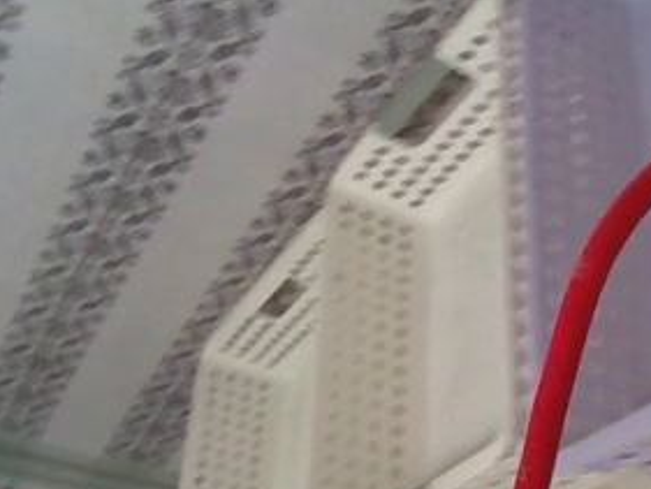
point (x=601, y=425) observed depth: 364 mm
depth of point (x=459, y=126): 615 mm
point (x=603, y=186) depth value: 447 mm
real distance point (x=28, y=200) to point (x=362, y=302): 285 mm
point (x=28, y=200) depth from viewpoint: 753 mm
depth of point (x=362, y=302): 635 mm
